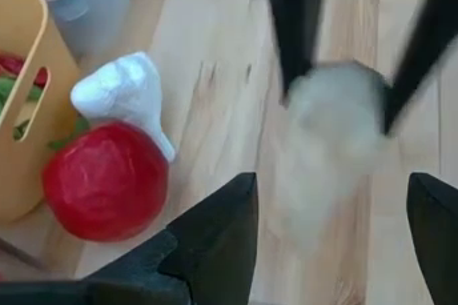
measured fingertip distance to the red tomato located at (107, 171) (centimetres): 16
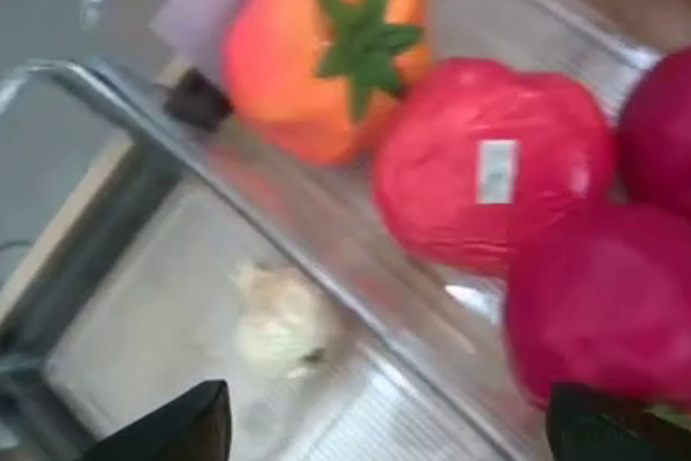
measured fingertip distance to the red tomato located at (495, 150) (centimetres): 11
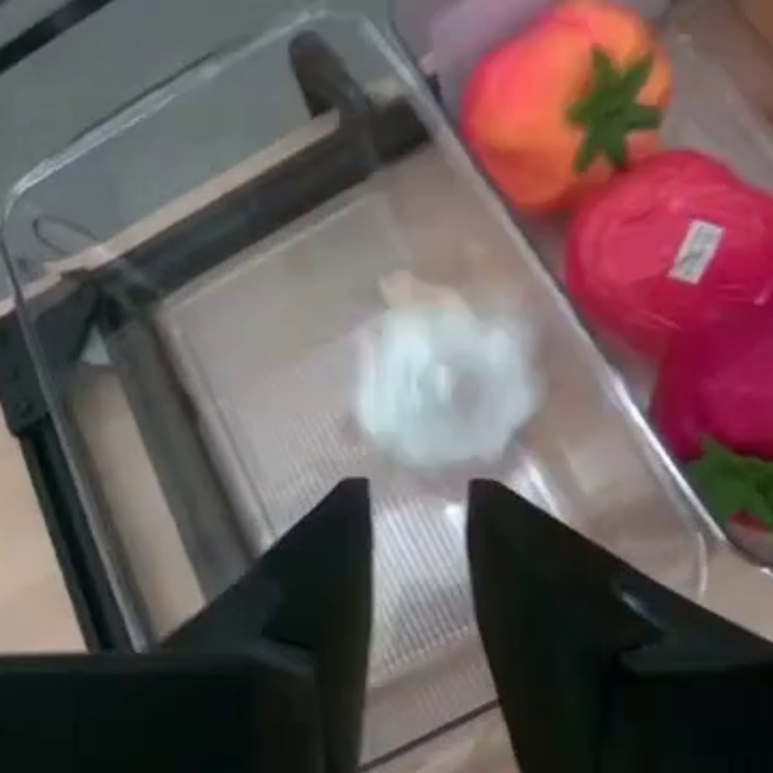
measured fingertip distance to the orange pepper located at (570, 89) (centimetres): 21
